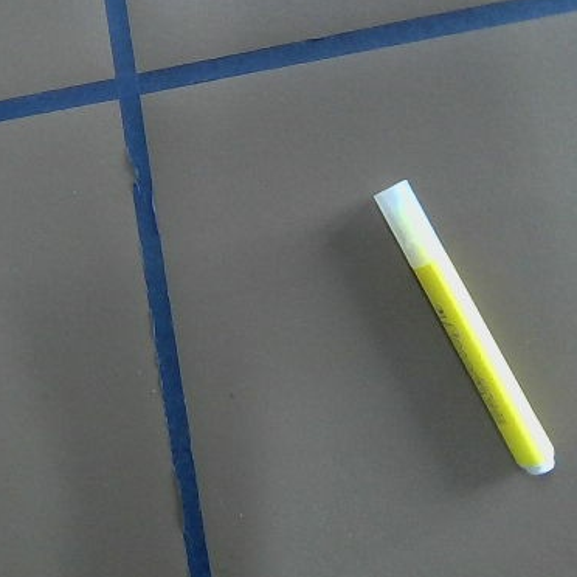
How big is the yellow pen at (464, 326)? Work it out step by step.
Physical size: about 13.3 cm
Endpoints: (388, 187), (544, 472)
Size in the image = sqrt((544 - 388)^2 + (472 - 187)^2) = 325 px
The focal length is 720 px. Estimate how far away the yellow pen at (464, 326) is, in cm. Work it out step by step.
Depth = focal length * physical size / size in the image = 720 * 13.3 / 325 = 29.5 cm
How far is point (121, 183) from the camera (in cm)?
33.5
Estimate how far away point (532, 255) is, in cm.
30.5
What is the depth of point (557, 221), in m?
0.304
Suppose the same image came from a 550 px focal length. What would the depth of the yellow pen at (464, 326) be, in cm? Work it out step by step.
Depth = focal length * physical size / size in the image = 550 * 13.3 / 325 = 22.5 cm
